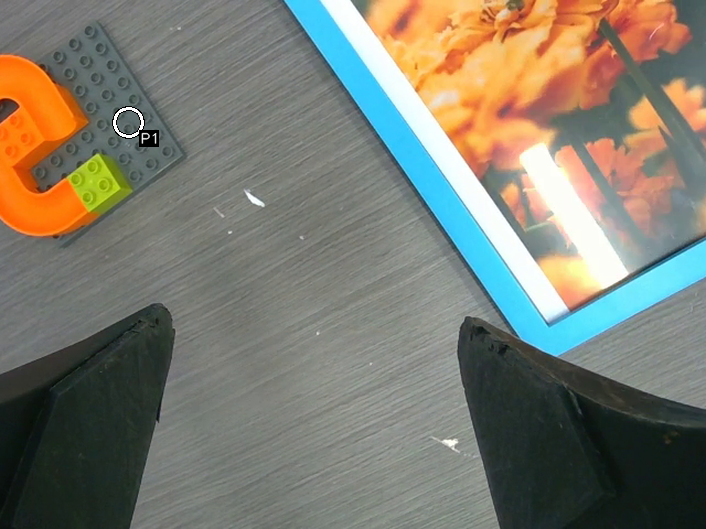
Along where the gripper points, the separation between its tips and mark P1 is twenty-four centimetres.
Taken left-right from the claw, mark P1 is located fifteen centimetres to the left.
